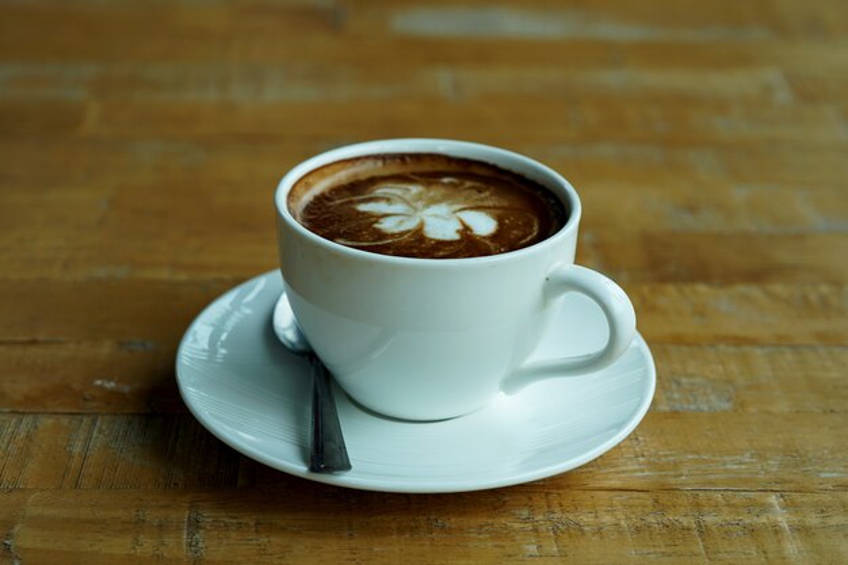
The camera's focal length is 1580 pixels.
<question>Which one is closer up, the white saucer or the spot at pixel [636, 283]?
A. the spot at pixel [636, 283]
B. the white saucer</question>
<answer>B</answer>
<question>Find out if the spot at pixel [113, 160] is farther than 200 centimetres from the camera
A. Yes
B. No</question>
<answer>B</answer>
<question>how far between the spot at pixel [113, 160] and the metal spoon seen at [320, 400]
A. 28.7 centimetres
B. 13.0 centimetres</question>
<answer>A</answer>
